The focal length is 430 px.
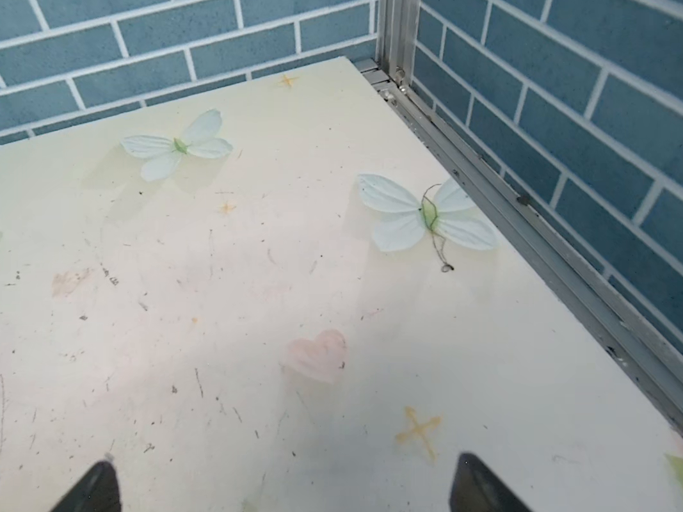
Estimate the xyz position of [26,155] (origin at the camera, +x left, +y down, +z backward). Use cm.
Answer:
(32.8, -9.8, -40.3)

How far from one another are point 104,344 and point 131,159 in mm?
195

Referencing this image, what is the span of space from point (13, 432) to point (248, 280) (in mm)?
166

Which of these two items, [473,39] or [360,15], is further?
[360,15]

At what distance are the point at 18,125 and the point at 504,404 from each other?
514 mm

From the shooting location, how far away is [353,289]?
11.88 inches

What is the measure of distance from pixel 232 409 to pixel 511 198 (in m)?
0.308

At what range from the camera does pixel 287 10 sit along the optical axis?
462 mm

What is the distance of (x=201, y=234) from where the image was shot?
0.333 metres

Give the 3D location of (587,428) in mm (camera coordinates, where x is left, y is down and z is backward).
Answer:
(-123, 82, -249)

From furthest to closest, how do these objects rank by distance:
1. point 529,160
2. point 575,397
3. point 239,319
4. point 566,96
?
point 529,160
point 566,96
point 239,319
point 575,397

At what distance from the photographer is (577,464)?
9.35 inches

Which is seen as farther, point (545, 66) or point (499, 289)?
point (545, 66)

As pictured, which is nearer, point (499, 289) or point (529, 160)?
point (499, 289)

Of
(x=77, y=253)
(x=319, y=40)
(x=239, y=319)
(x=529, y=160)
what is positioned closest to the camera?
(x=239, y=319)

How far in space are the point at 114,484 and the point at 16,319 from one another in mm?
270

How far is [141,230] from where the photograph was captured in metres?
0.336

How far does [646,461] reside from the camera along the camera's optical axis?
0.240 meters

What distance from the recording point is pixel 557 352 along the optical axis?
27.5 cm

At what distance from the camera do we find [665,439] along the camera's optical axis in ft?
0.810

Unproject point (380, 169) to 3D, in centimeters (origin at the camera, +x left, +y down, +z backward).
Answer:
(-3.1, -7.0, -37.9)

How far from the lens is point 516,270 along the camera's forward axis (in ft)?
1.022

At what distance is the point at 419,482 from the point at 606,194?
0.237m
